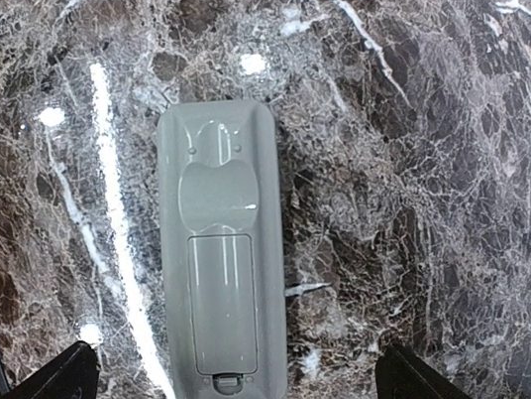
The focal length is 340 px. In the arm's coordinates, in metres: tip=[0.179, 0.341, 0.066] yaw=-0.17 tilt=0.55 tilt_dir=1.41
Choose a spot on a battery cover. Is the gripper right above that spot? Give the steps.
Battery cover: at (224, 303)
Where the gripper would land: (239, 337)
Gap right in the picture: about -0.005 m
Gap up in the picture: about 0.014 m
Picture right, in the arm's axes = (cos(yaw), sin(yaw)) = (cos(-0.17), sin(-0.17)) = (0.986, -0.169)
Picture up, in the arm's axes = (-sin(yaw), cos(yaw)) = (0.169, 0.986)
Move = gap right * picture right + gap up * picture up = -0.005 * (0.986, -0.169) + 0.014 * (0.169, 0.986) = (-0.003, 0.015) m
Target = tip + move = (0.179, 0.341) + (-0.003, 0.015) = (0.176, 0.356) m
Length of the move = sqrt((-0.003)^2 + 0.015^2) = 0.015 m
Lined up (within 0.02 m)? 0.015 < 0.02, so yes
